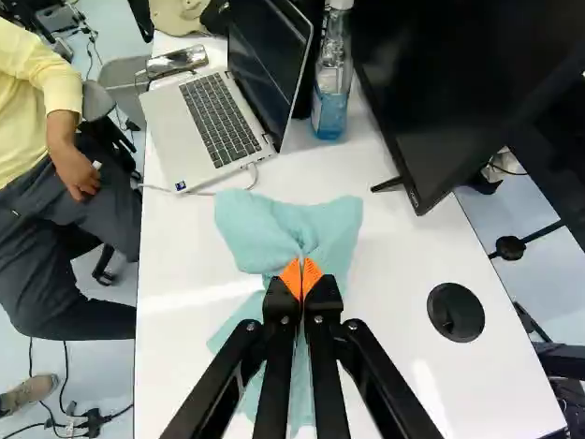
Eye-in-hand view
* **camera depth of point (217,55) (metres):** 0.63
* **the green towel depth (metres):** 0.21
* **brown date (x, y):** Brown date not found
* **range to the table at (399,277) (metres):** 0.36
